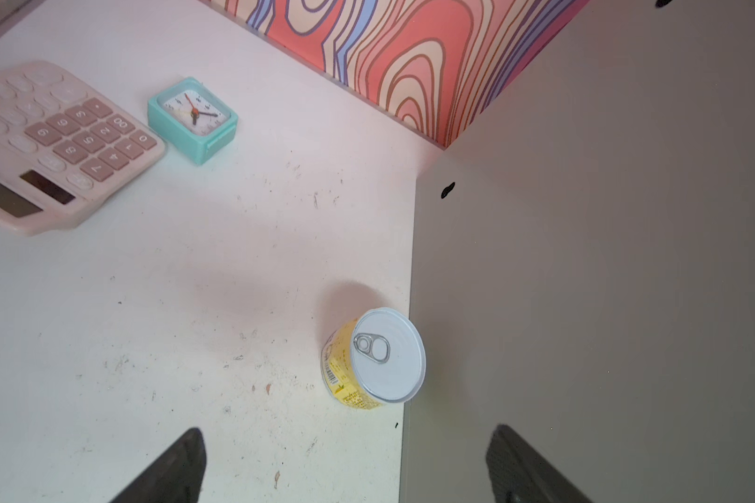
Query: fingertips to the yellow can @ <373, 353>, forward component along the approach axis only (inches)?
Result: 5.5 in.
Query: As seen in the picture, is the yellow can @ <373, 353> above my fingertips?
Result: Yes.
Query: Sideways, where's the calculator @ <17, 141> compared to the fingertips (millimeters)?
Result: Left by 239 mm.
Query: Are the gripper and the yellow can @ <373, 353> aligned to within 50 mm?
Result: No.
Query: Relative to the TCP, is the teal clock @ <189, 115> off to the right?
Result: No.
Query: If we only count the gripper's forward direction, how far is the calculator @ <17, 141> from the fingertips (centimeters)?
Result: 18.7 cm.
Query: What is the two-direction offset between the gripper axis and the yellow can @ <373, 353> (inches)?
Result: Right by 1.0 in and down by 3.4 in.
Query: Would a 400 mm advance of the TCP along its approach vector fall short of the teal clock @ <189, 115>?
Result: No.
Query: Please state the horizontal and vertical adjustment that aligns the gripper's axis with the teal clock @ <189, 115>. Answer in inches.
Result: Left by 5.9 in and up by 2.9 in.
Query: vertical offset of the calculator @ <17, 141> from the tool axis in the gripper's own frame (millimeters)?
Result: Up by 62 mm.
